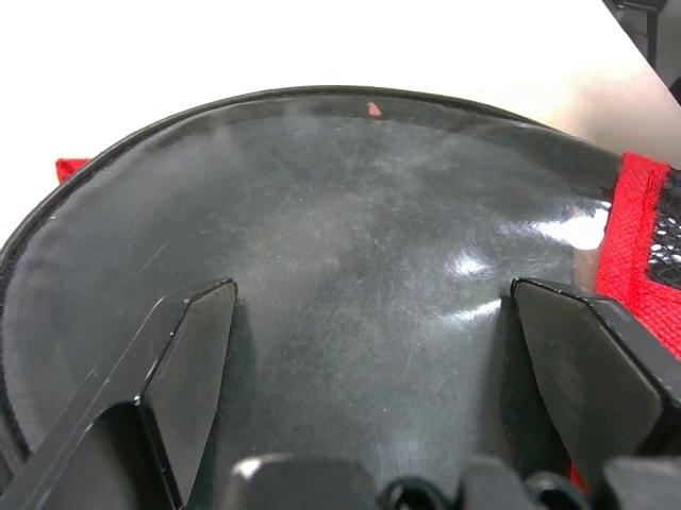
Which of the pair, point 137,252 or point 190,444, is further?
point 137,252

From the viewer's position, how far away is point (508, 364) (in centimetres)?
9.9

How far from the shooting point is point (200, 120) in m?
0.149

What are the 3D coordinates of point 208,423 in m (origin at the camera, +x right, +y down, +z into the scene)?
(-0.025, 0.032, 0.080)

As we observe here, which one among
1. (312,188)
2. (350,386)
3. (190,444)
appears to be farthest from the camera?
(312,188)

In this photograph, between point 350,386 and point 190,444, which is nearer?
point 190,444

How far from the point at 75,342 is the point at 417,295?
85mm

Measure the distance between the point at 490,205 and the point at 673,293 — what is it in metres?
0.051

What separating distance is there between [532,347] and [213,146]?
4.54 inches

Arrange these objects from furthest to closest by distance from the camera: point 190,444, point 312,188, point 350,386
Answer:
point 312,188 → point 350,386 → point 190,444

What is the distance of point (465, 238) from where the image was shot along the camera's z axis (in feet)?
0.398

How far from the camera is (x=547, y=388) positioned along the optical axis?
8.5cm

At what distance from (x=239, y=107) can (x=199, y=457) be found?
0.398 feet

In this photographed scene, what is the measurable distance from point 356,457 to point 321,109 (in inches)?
4.64

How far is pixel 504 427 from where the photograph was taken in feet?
0.298

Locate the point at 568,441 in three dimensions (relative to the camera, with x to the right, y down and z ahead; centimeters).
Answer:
(4.2, 3.4, 7.7)

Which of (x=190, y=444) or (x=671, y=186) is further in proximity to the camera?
(x=671, y=186)

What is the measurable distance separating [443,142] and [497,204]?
32 millimetres

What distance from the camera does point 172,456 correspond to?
64 millimetres

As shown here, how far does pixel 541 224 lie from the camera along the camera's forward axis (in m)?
0.123

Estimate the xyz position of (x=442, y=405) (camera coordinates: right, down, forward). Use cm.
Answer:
(2.3, 3.4, 9.4)

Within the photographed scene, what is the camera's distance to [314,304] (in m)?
0.109

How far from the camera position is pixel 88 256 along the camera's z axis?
0.115 m
